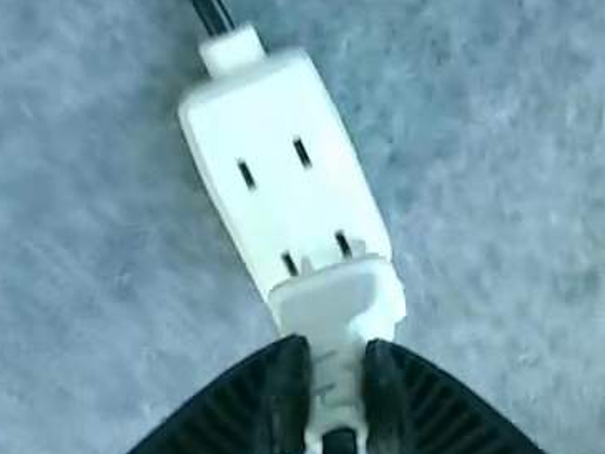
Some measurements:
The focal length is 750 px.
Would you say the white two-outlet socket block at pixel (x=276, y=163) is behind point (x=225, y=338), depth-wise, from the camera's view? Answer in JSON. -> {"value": false}
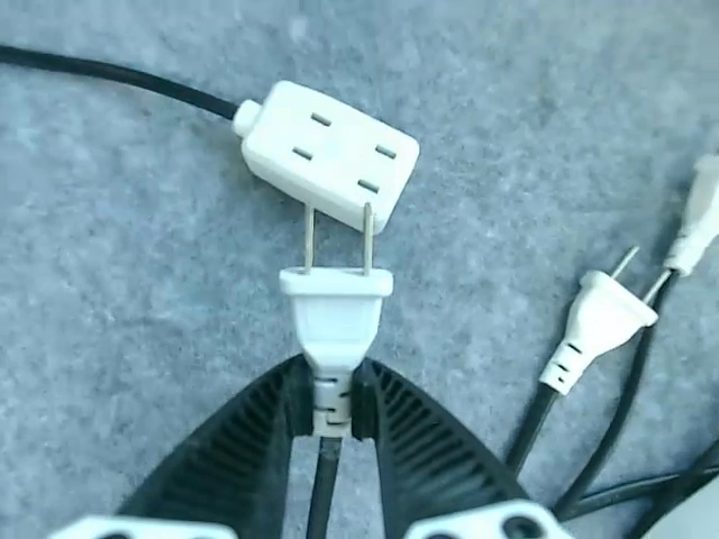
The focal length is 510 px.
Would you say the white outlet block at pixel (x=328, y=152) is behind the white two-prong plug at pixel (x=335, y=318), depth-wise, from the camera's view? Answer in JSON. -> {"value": true}
